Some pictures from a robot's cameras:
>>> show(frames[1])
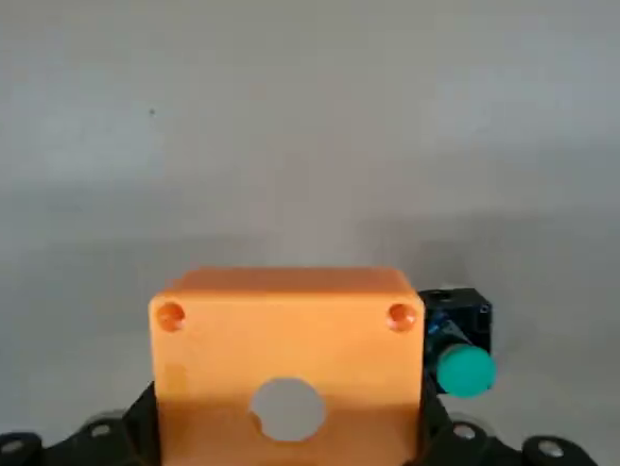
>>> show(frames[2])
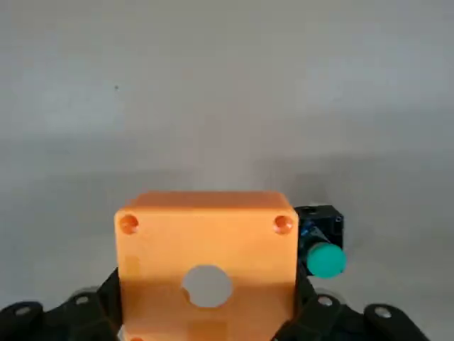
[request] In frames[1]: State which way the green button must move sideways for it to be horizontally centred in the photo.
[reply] Left
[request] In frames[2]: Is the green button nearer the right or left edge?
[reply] Right
